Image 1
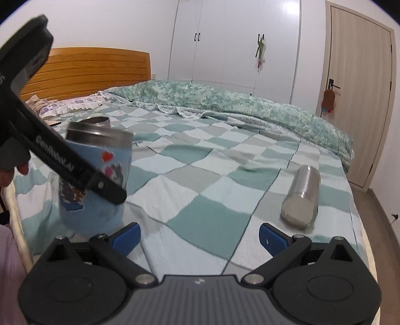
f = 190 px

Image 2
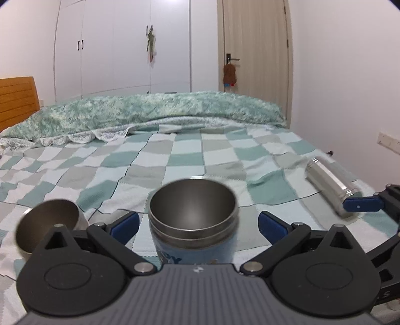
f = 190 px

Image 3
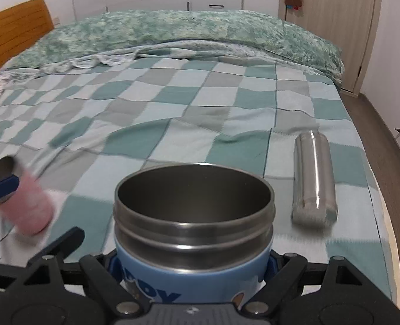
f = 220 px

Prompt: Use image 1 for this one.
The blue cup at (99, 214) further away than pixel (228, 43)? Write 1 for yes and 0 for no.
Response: 0

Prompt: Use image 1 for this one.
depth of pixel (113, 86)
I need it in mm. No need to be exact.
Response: 1658 mm.

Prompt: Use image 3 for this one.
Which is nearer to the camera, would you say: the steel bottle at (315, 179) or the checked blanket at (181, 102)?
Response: The steel bottle.

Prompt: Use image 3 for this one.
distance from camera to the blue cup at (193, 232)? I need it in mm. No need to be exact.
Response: 76 mm.

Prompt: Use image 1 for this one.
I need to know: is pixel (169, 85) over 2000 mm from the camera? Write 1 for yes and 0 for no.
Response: 0

